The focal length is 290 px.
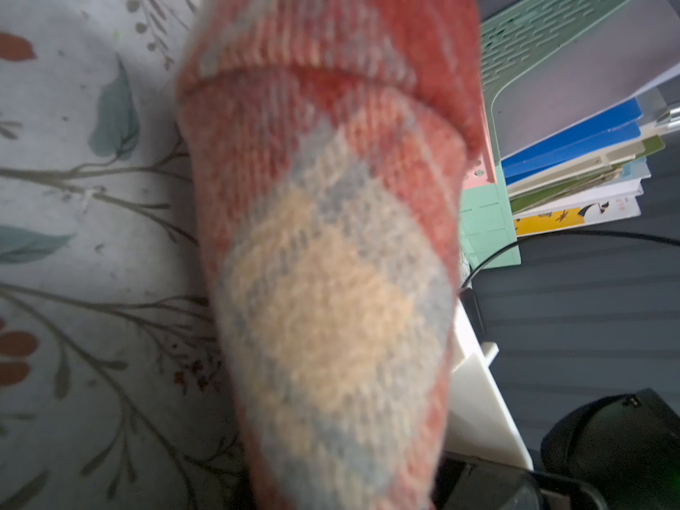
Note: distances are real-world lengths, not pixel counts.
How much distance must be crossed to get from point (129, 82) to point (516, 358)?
2.174 feet

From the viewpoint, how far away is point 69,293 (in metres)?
0.06

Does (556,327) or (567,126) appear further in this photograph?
(556,327)

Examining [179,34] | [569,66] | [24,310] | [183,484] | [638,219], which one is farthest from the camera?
[638,219]

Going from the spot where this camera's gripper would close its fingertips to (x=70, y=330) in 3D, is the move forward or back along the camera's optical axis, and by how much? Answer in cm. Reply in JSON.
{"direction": "back", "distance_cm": 3.2}

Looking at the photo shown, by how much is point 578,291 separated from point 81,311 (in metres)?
0.70

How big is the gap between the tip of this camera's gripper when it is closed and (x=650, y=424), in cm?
20.2

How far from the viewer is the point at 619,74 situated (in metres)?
0.34

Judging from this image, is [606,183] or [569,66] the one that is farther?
[606,183]

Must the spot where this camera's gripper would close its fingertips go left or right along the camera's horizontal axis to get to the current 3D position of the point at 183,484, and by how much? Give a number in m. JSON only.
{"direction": "left", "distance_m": 0.038}

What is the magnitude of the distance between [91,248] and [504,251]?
603 mm

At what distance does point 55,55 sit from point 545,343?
27.06 inches

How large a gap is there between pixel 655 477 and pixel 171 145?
0.27 meters

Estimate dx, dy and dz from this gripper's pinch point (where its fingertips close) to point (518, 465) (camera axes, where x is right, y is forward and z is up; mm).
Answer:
(50, -23, 3)

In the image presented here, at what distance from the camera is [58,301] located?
0.202 feet

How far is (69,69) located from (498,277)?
69.7 cm

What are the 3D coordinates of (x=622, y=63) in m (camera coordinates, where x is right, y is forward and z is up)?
(0.311, 0.344, 0.199)

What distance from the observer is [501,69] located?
419 mm

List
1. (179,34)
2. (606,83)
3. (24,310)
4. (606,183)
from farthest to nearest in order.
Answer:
(606,183) > (606,83) > (179,34) > (24,310)

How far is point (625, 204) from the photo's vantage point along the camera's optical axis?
0.53 m

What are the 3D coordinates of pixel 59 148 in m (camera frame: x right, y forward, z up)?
(-0.071, 0.066, 0.025)

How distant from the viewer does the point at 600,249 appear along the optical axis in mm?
564

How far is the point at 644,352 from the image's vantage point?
1.607 feet

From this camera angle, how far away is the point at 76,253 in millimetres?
66

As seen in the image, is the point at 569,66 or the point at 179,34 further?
the point at 569,66

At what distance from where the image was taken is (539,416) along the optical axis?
52.0 centimetres

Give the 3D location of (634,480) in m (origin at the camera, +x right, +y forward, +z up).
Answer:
(0.155, 0.165, -0.112)
